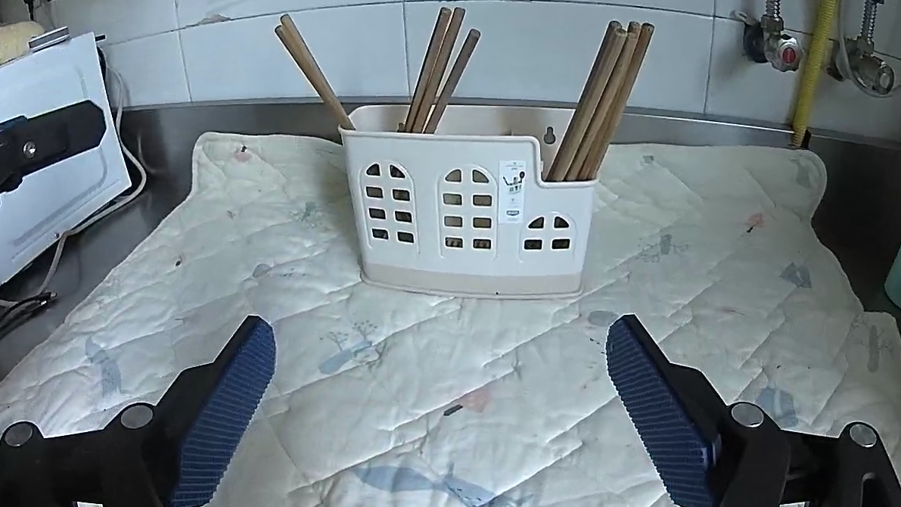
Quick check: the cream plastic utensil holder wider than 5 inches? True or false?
True
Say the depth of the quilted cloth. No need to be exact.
9 inches
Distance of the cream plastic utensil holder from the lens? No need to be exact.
14 inches
